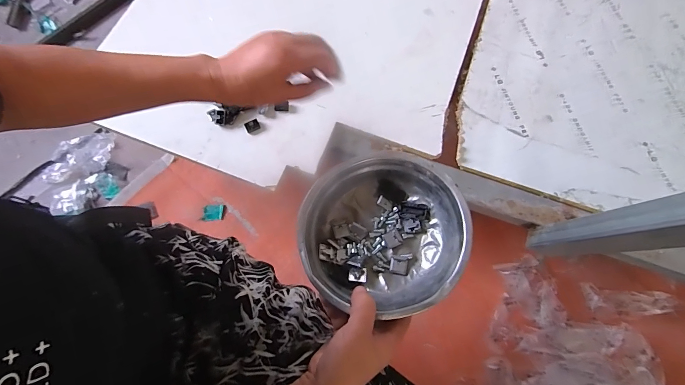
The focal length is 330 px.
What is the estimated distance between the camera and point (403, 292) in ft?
1.230

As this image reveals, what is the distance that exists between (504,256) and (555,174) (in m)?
0.263

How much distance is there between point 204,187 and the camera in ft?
2.871

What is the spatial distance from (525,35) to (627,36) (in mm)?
235

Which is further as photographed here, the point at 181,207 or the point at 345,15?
the point at 181,207

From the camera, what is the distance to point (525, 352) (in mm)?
733

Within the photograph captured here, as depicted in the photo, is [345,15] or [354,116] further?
[345,15]

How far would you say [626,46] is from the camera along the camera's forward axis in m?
0.744

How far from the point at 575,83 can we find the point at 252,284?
2.487 feet

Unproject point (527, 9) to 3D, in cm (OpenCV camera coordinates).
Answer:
(42.5, -42.1, 76.8)

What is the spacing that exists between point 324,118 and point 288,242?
33.5cm

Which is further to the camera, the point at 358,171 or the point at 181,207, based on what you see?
the point at 181,207

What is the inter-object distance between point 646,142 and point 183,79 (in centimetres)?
84.3

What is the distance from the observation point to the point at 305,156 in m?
0.638

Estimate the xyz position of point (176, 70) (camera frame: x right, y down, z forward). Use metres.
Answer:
(-0.169, -0.125, 0.343)

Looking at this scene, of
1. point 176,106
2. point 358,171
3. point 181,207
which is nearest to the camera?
point 358,171

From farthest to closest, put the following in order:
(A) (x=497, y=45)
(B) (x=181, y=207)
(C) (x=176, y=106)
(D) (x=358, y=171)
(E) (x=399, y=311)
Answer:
(B) (x=181, y=207), (A) (x=497, y=45), (C) (x=176, y=106), (D) (x=358, y=171), (E) (x=399, y=311)

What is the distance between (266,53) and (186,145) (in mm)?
379

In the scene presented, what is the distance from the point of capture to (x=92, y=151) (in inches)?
35.17

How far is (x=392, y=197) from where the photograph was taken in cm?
41.9

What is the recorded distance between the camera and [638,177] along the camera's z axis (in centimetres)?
64.9

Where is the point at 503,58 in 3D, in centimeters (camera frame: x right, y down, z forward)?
(35.0, -29.2, 72.9)

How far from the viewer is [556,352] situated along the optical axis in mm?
711
